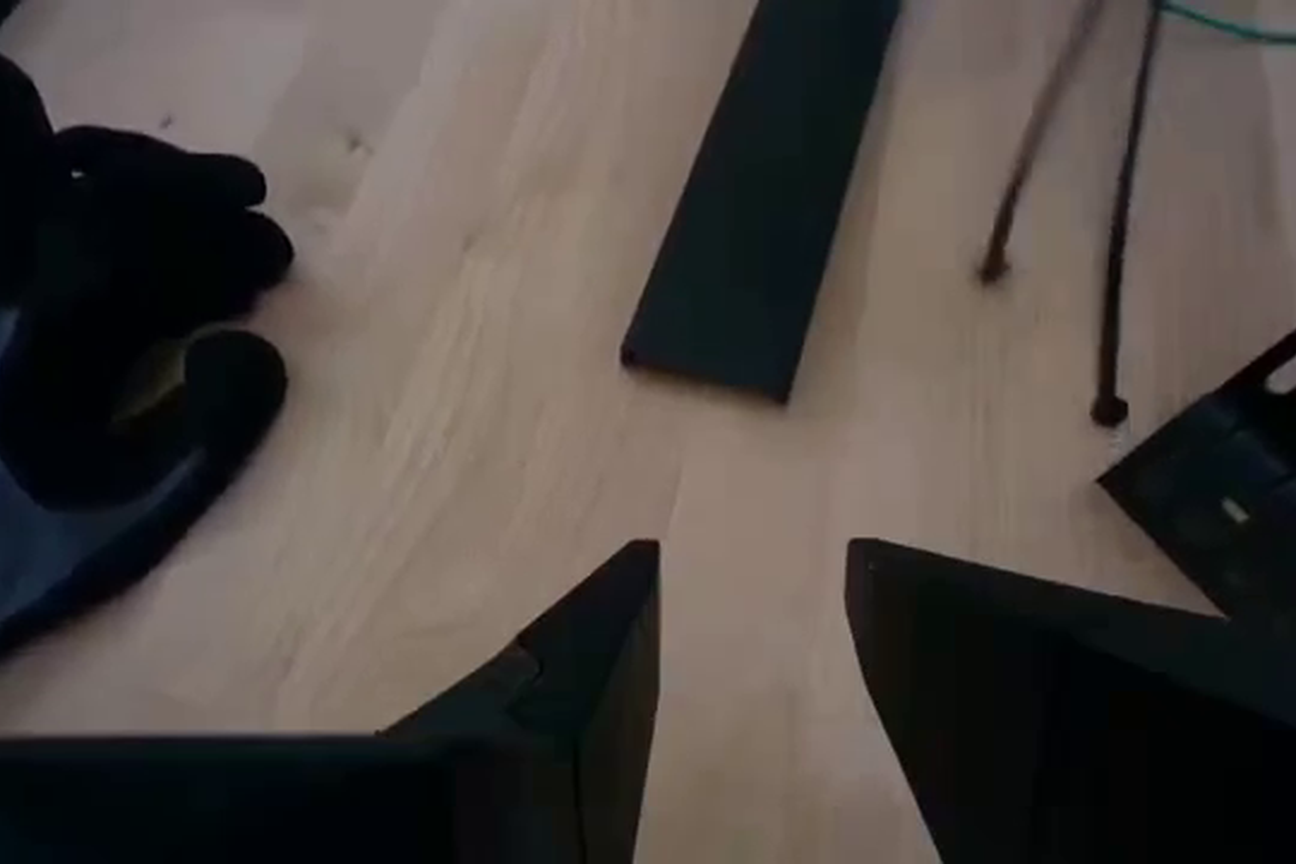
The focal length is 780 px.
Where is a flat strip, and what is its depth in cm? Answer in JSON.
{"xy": [759, 193], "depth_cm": 24.9}
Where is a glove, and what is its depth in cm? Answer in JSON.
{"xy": [63, 361], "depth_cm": 19.0}
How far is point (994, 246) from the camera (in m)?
0.244
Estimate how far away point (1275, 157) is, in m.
0.260
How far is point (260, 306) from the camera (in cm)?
23.9
